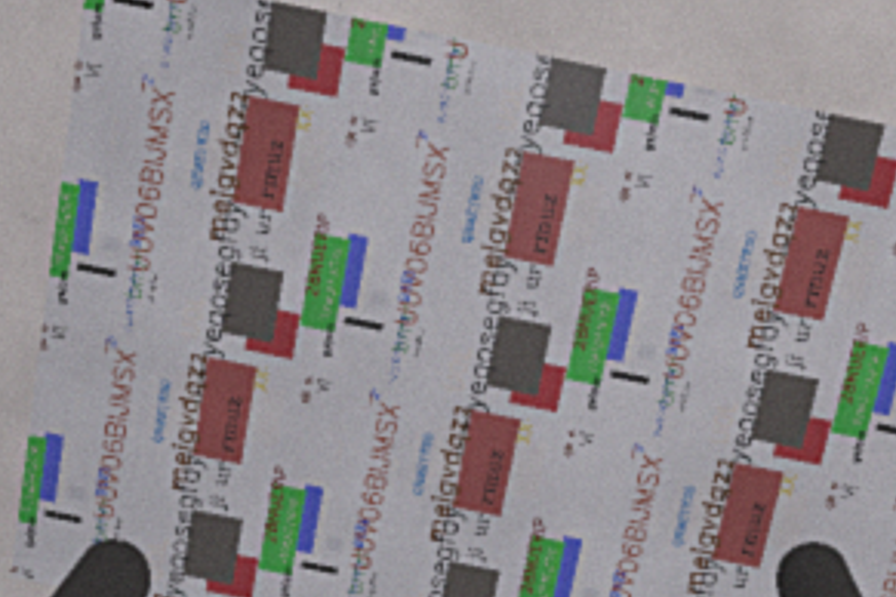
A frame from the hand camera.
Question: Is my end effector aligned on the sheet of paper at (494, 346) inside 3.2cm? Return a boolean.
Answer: False

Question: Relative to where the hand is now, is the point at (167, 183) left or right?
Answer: left

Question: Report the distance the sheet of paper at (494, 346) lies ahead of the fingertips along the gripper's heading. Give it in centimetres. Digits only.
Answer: 22.0

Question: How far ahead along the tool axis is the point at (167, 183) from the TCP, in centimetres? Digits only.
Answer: 22.2

